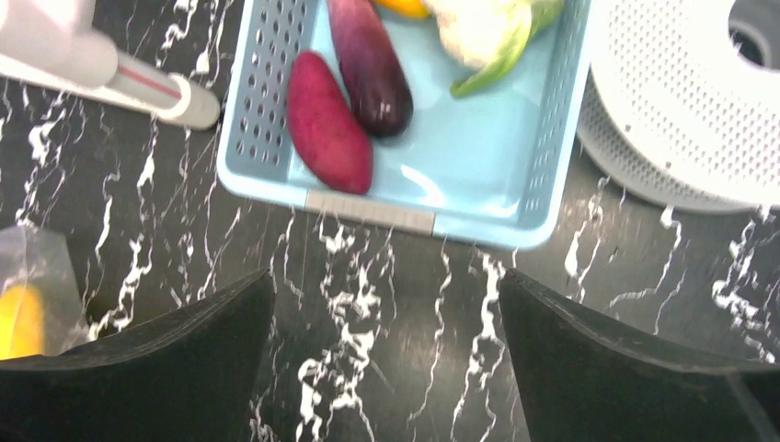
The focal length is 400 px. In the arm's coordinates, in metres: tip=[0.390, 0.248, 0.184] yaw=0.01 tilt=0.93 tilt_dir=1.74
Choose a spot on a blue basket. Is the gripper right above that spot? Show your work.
Blue basket: at (469, 174)
Where the gripper would land: (431, 258)
Error right in the picture ≈ 0.031 m
Error up in the picture ≈ 0.064 m
Picture right, in the arm's axes = (cos(yaw), sin(yaw)) = (cos(0.01), sin(0.01)) = (1.000, 0.010)
Picture up, in the arm's axes = (-sin(yaw), cos(yaw)) = (-0.010, 1.000)
Move = error right × picture right + error up × picture up = 0.031 × (1.000, 0.010) + 0.064 × (-0.010, 1.000) = (0.030, 0.064) m
Goal = tip + move = (0.390, 0.248) + (0.030, 0.064) = (0.420, 0.312) m
Distance to move = √(0.030² + 0.064²) = 0.071 m
Lined up (within 0.02 m)? 0.071 ≥ 0.02, so no
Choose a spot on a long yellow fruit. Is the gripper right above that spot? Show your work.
Long yellow fruit: at (20, 298)
Where the gripper would land: (431, 258)
Error right in the picture ≈ -0.387 m
Error up in the picture ≈ -0.036 m
Picture right, in the arm's axes = (cos(yaw), sin(yaw)) = (cos(0.01), sin(0.01)) = (1.000, 0.010)
Picture up, in the arm's axes = (-sin(yaw), cos(yaw)) = (-0.010, 1.000)
Move = error right × picture right + error up × picture up = -0.387 × (1.000, 0.010) + (-0.036) × (-0.010, 1.000) = (-0.387, -0.040) m
Goal = tip + move = (0.390, 0.248) + (-0.387, -0.040) = (0.003, 0.208) m
Distance to move = √((-0.387)² + (-0.040)²) = 0.389 m
Lined up (within 0.02 m)? 0.389 ≥ 0.02, so no
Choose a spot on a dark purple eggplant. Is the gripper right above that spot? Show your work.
Dark purple eggplant: at (369, 66)
Where the gripper would land: (431, 258)
Error right in the picture ≈ -0.036 m
Error up in the picture ≈ 0.134 m
Picture right, in the arm's axes = (cos(yaw), sin(yaw)) = (cos(0.01), sin(0.01)) = (1.000, 0.010)
Picture up, in the arm's axes = (-sin(yaw), cos(yaw)) = (-0.010, 1.000)
Move = error right × picture right + error up × picture up = -0.036 × (1.000, 0.010) + 0.134 × (-0.010, 1.000) = (-0.037, 0.134) m
Goal = tip + move = (0.390, 0.248) + (-0.037, 0.134) = (0.353, 0.382) m
Distance to move = √((-0.037)² + 0.134²) = 0.139 m
Lined up (within 0.02 m)? 0.139 ≥ 0.02, so no
